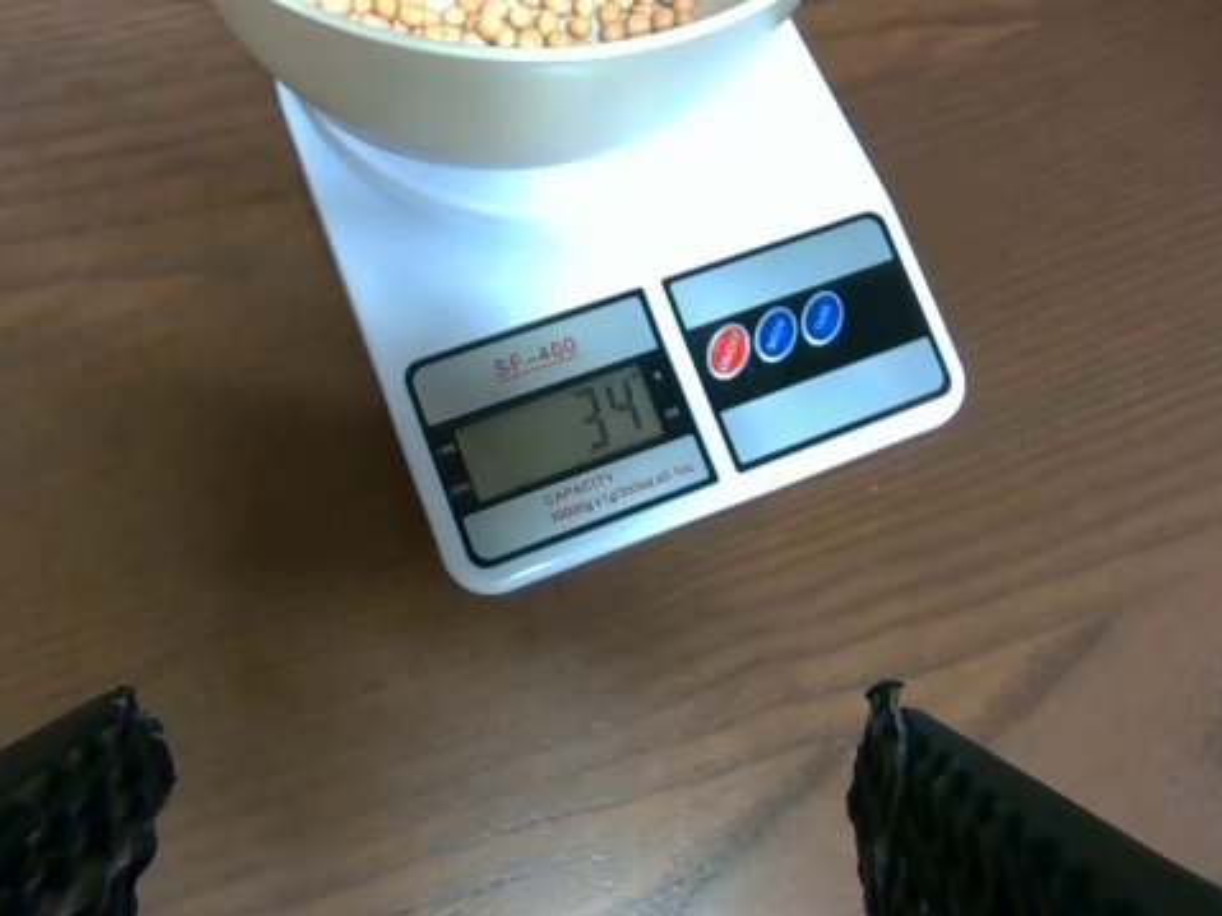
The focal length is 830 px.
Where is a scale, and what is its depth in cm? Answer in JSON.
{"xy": [654, 332], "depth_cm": 22.1}
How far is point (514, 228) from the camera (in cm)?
22.1
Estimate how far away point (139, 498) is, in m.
0.221
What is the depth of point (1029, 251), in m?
0.257
